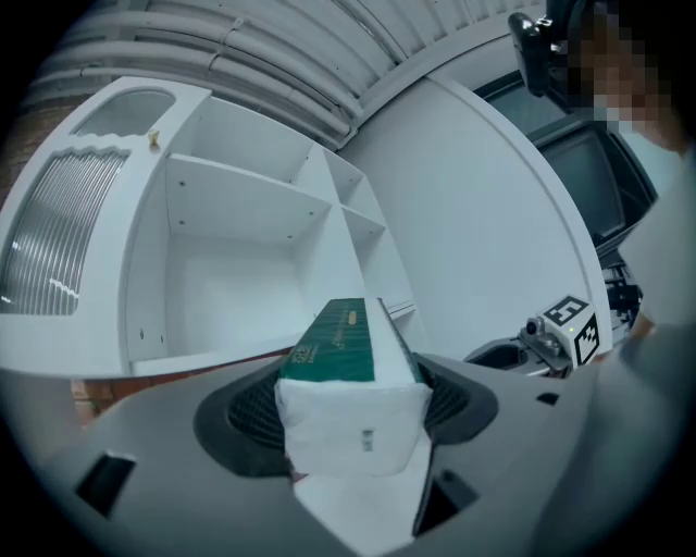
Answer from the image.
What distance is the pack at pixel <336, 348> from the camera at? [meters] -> 0.085 meters
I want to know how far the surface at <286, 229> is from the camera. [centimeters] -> 46.9 centimeters
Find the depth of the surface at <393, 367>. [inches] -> 2.6 inches
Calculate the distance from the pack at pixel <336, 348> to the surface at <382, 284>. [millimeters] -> 581 millimeters
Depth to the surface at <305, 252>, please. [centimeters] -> 51.6 centimeters
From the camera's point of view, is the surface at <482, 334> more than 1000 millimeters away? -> No
